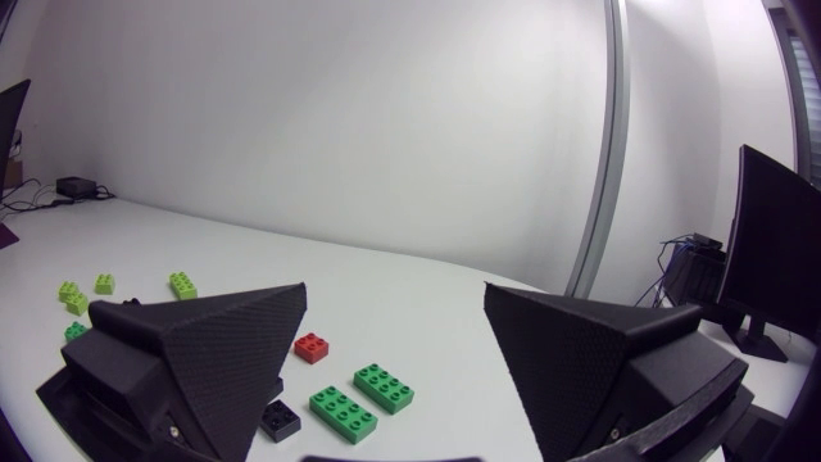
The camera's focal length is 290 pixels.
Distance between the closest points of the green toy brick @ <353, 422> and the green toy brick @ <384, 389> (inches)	1.2 in
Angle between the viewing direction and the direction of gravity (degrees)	77 deg
